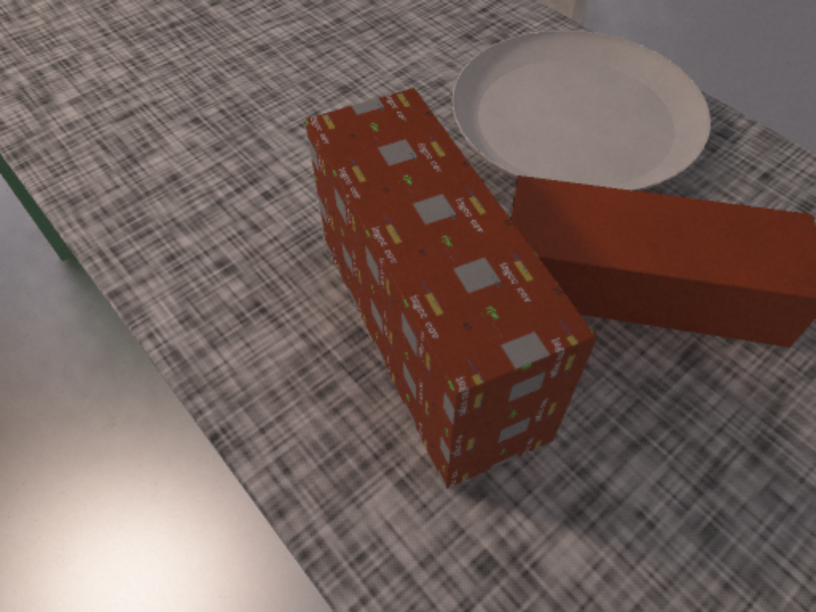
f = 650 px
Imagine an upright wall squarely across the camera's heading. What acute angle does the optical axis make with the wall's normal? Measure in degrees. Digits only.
55
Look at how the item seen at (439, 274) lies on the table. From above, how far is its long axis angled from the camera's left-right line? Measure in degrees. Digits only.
66
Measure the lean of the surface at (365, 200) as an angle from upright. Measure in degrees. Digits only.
90
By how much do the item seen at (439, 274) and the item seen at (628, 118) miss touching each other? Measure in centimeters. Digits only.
8
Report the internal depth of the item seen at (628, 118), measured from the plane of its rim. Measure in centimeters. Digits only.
2
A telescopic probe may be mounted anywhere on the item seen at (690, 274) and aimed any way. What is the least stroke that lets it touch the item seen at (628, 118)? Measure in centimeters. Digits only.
3
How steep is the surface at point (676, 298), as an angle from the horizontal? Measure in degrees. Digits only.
90
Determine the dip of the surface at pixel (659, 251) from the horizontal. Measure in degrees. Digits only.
0
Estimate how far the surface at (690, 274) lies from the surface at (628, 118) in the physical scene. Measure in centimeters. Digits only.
25
